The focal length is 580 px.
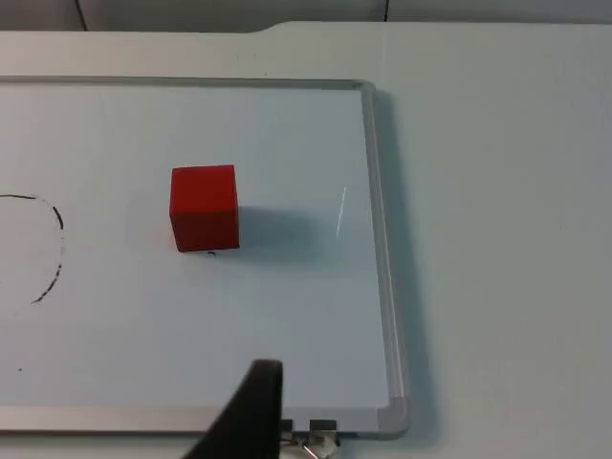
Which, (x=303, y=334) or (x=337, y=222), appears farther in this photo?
(x=337, y=222)

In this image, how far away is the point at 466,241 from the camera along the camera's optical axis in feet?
1.62

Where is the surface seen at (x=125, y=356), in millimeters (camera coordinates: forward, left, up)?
(416, 127, -78)

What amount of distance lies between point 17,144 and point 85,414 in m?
0.30

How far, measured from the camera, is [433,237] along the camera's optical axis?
1.626ft

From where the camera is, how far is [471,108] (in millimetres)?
611

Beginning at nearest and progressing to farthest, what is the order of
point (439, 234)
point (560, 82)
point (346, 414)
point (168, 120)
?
point (346, 414) → point (439, 234) → point (168, 120) → point (560, 82)

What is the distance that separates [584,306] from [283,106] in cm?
33.9

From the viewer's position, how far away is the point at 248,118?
0.59 m

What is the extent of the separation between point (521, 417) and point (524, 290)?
0.11m

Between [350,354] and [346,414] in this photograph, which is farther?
[350,354]

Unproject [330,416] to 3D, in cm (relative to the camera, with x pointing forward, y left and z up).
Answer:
(38.9, -1.7, -11.3)

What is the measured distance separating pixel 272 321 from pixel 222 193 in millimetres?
104

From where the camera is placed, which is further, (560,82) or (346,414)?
(560,82)

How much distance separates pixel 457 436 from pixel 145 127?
40.2cm

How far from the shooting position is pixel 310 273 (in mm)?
465

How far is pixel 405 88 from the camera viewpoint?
0.63 metres

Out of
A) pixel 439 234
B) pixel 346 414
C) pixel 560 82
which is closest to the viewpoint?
pixel 346 414

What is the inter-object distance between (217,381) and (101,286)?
4.86 inches

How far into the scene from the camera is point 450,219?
509mm

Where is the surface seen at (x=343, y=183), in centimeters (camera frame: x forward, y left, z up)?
(53.0, -3.5, 5.8)

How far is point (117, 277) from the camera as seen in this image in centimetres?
45.7

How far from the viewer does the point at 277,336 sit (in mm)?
427
